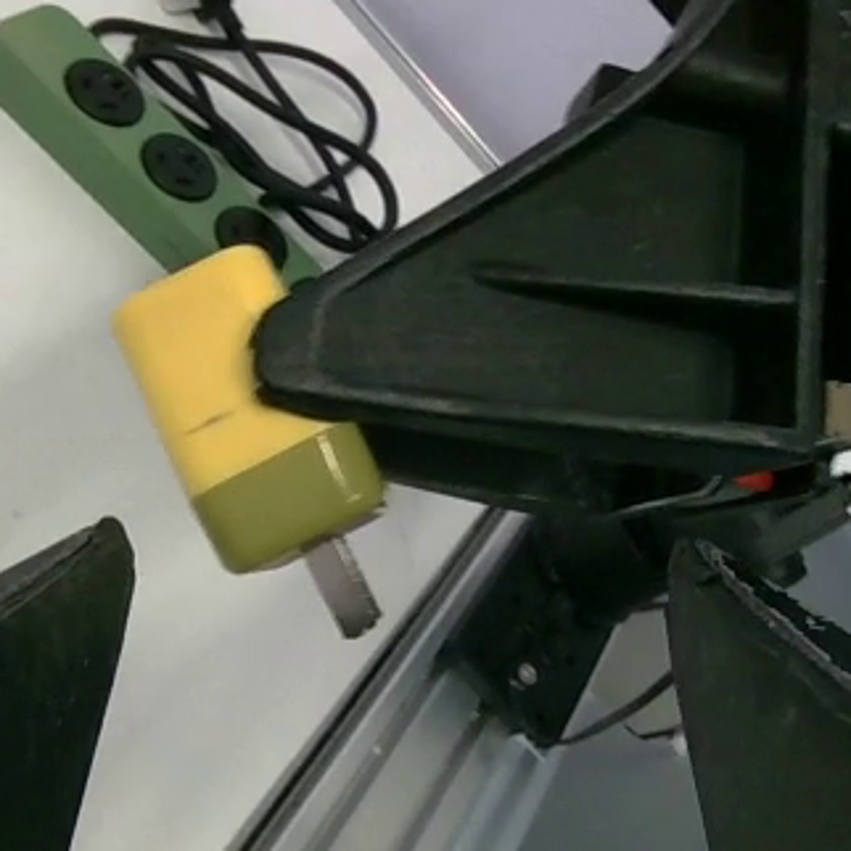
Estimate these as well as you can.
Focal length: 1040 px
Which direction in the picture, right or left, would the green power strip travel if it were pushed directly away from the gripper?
left

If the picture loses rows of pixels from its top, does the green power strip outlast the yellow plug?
no

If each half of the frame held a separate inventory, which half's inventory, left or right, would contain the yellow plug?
left

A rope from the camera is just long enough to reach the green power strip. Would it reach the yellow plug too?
yes

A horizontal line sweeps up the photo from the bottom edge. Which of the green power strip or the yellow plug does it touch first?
the yellow plug

